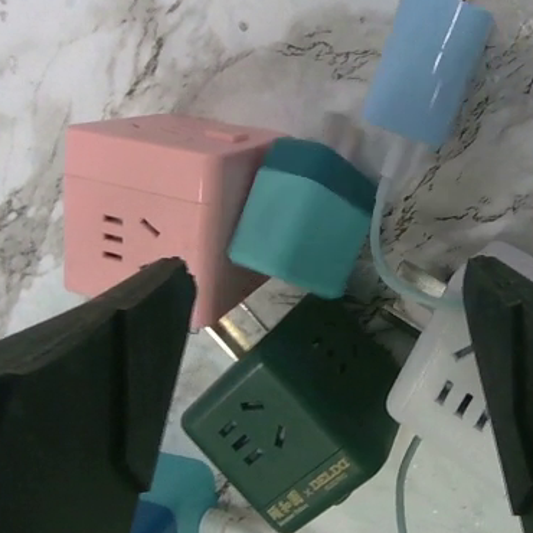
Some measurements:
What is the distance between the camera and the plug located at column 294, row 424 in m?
0.183

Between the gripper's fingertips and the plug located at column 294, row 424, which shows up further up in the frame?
the gripper's fingertips

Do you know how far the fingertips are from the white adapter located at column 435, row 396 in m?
0.052

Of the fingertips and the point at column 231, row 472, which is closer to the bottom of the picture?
the point at column 231, row 472

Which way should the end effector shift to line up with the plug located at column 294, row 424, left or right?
left

